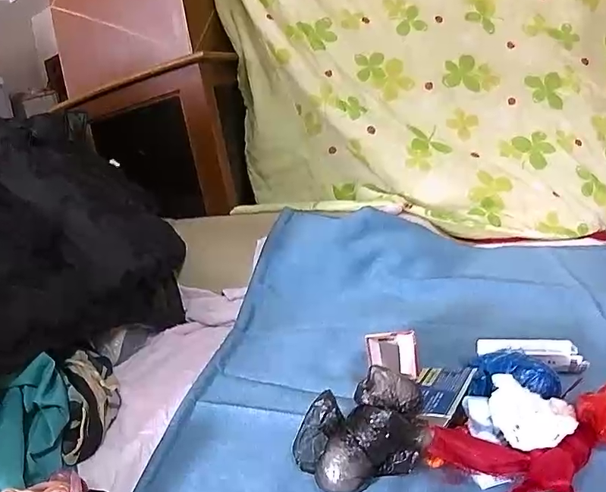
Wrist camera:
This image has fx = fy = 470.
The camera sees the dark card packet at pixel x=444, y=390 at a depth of 16 inches.
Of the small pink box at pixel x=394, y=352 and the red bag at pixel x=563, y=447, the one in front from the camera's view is the red bag.
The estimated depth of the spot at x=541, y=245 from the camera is 32 inches.
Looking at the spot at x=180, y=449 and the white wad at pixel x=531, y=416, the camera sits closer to the white wad at pixel x=531, y=416.
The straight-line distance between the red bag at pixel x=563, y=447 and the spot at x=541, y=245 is 24 inches.
